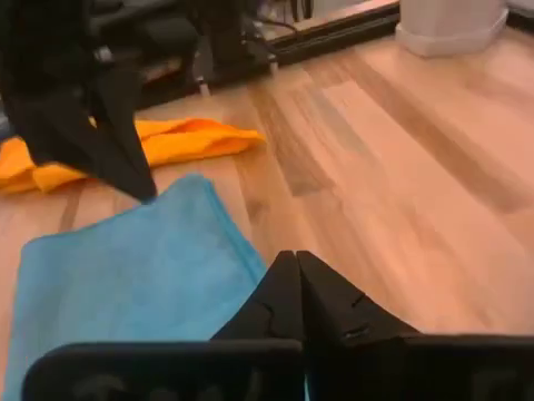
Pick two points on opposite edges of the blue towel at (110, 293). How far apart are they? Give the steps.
True size ≈ 19.6 cm
Edges: (13, 334), (243, 238)
Size in pixels = √((243 − 13)² + (334 − 238)²) = 249 px
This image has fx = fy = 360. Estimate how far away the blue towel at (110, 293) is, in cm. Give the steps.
Depth = focal length × true size ÷ size in pixels = 360 × 19.6 ÷ 249 = 28.3 cm
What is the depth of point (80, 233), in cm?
35.4
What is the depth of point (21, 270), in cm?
33.4
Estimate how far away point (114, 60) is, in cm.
22.3
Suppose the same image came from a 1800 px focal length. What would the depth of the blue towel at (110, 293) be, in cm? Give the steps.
Depth = focal length × true size ÷ size in pixels = 1800 × 19.6 ÷ 249 = 141.7 cm
